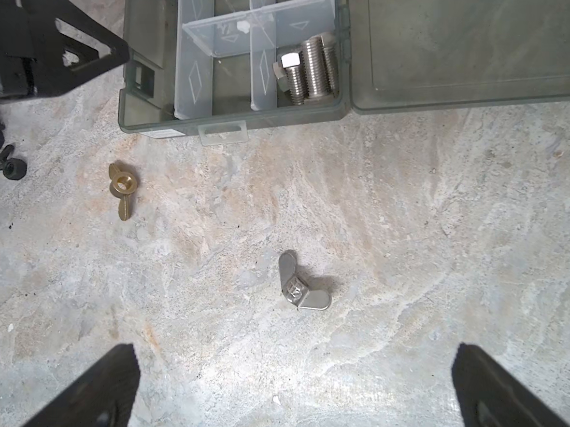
Query: Viewed upside down, would the brass wing nut at (121,189) look lower in the photo than the silver wing nut at (298,286)?
Result: yes
Query: With a barrier placed midway between the brass wing nut at (121,189) and the silver wing nut at (298,286), which side of it in the image, right or left, would the arm reach to grab the brass wing nut at (121,189)?
Result: left
Query: Moving leftward in the image from the silver wing nut at (298,286), is the gripper heading toward or away from the brass wing nut at (121,189)?
Result: toward
Query: Treating the picture as a map oriented with south at the top, which is further south: the brass wing nut at (121,189) or the silver wing nut at (298,286)?
Result: the brass wing nut
